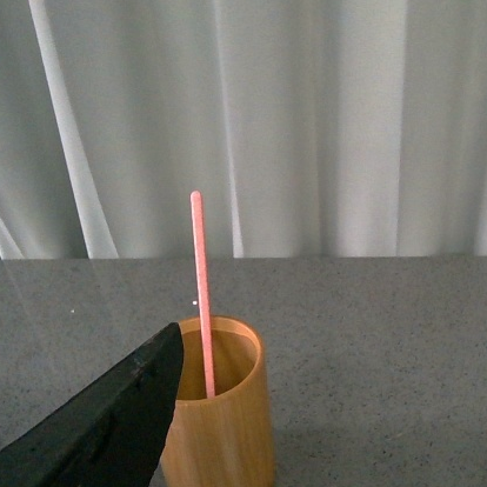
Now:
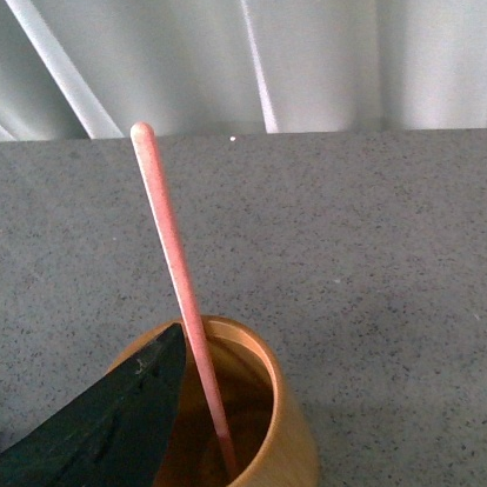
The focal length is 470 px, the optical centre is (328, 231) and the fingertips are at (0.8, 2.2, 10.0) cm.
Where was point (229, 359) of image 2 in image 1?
[219, 352]
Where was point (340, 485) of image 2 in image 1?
[291, 482]
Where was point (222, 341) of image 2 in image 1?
[219, 334]
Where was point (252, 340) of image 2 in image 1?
[243, 327]
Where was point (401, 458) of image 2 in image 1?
[338, 461]
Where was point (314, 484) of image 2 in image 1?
[272, 479]
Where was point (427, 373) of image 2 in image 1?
[356, 406]
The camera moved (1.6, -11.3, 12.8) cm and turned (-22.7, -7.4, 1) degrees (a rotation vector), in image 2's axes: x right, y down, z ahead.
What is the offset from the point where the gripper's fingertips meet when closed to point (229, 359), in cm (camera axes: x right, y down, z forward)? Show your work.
In image 1: (219, 352)
Lens distortion: small
Without the rotation = (219, 352) rotated by (22.7, 7.4, -1) degrees = (284, 163)
Shift in y = 163 - 359 = -196 px
Pixels from centre = 163 - 231 = -68 px
Depth = (focal length * move down - pixels from centre * move ahead) / shift = (470 * (-11.3) - (-68) * 12.8) / (-196) = (-5311 - (-870.4)) / (-196) = -4440.6 / (-196) = 22.7 cm
Right of the camera = (x - centre x) * depth / focal length = (229 - 328) * 22.7 / 470 = -4.8 cm
Down from the camera = (y - centre y) * depth / focal length = (359 - 231) * 22.7 / 470 = 6.2 cm
Offset = (right, down, depth) - fingertips = (-4.8, 6.2, 22.7) - (0.8, 2.2, 10.0) = (-5.6, 4.0, 12.7) cm
Between the fingers? no
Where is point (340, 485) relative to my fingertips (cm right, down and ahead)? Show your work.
In image 1: (291, 482)
Lens distortion: small
Without the rotation = (291, 482) rotated by (22.7, 7.4, -1) degrees = (356, 275)
Shift in y = 275 - 485 = -210 px
Pixels from centre = 275 - 231 = 44 px
Depth = (focal length * move down - pixels from centre * move ahead) / shift = (470 * (-11.3) - 44 * 12.8) / (-210) = (-5311 - 563.2) / (-210) = -5874.2 / (-210) = 28.0 cm
Right of the camera = (x - centre x) * depth / focal length = (340 - 328) * 28.0 / 470 = 0.7 cm
Down from the camera = (y - centre y) * depth / focal length = (485 - 231) * 28.0 / 470 = 15.1 cm
Offset = (right, down, depth) - fingertips = (0.7, 15.1, 28.0) - (0.8, 2.2, 10.0) = (-0.1, 12.9, 18.0) cm
Between the fingers? no
